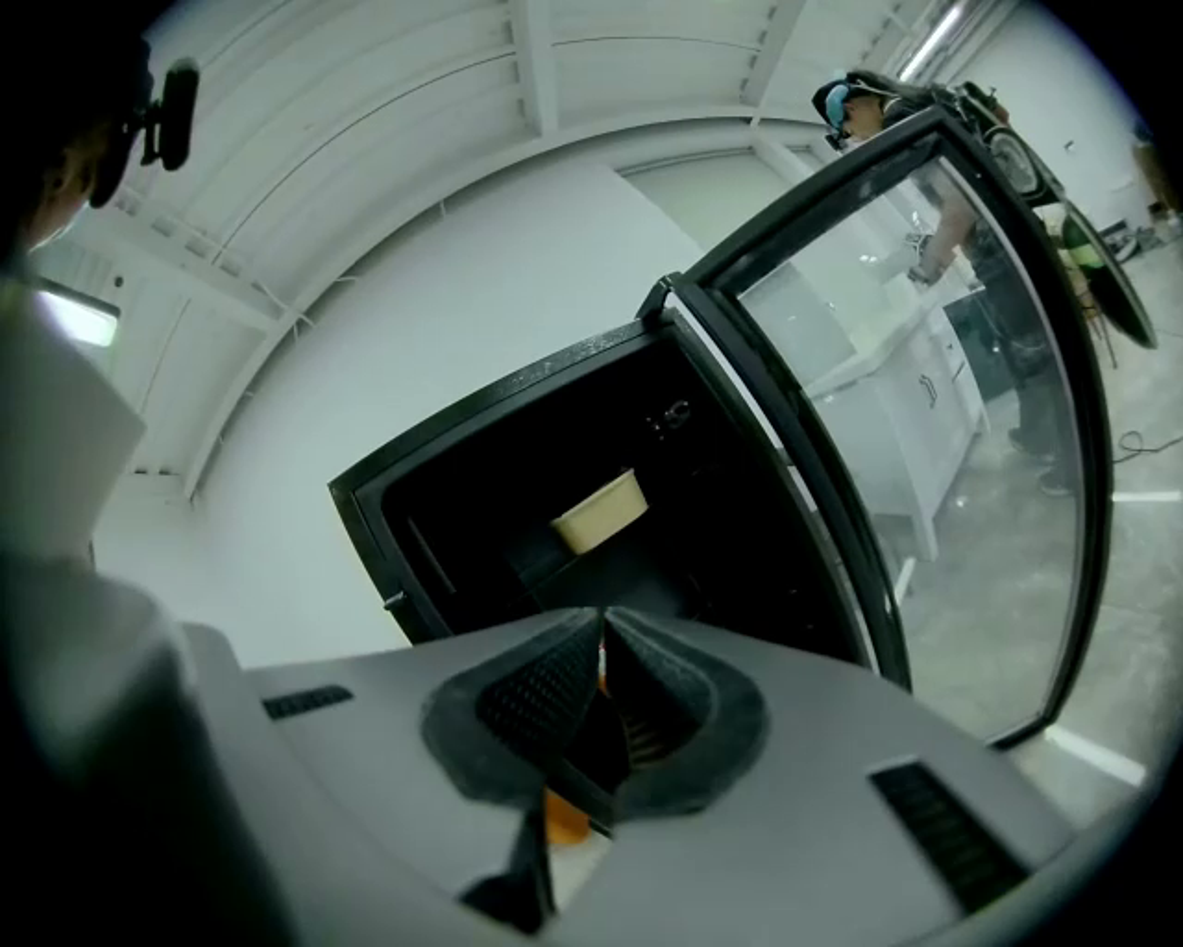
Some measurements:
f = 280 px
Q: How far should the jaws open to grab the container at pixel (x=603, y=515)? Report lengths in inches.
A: Probably around 1.8 in.
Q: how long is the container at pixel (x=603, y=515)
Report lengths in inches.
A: close to 3.9 in
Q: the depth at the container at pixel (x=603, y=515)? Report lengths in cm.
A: About 28.5 cm.
